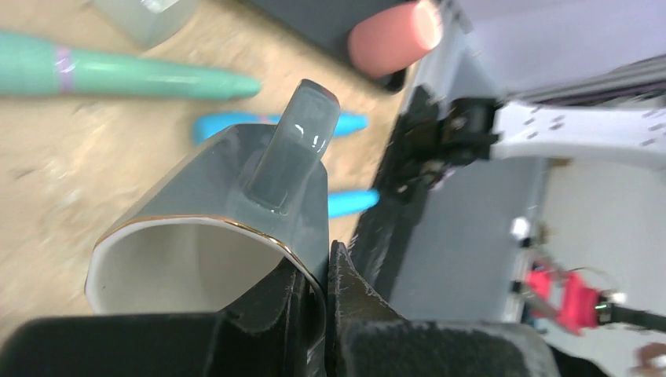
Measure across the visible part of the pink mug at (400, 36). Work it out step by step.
Actual size ≈ 12.7 cm
Edge pixels: (350, 57), (440, 20)
Apparent size = sqrt((440 - 350)^2 + (57 - 20)^2) = 97 px
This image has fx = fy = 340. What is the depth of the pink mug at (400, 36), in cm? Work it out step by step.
Depth = focal length * actual size / apparent size = 340 * 12.7 / 97 = 44.5 cm
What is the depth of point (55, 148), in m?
0.274
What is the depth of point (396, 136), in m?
0.537
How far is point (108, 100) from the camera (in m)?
0.297
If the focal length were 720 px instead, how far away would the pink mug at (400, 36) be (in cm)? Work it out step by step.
Depth = focal length * actual size / apparent size = 720 * 12.7 / 97 = 94.3 cm
